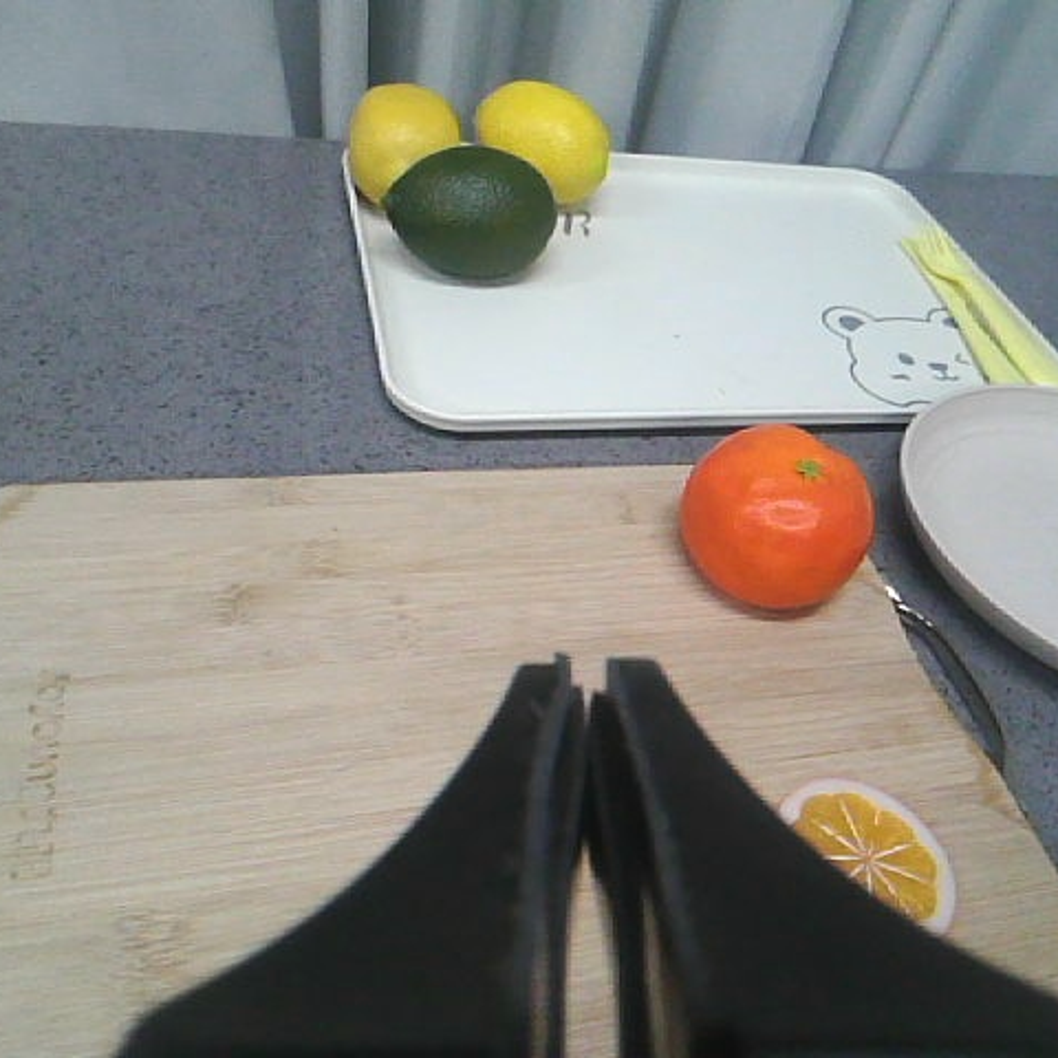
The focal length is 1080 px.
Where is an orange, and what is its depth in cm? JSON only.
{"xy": [776, 505], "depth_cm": 38.7}
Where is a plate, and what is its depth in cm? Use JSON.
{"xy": [719, 292], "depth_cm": 61.1}
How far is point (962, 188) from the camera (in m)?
0.796
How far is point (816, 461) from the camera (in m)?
0.400
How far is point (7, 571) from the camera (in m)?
0.357
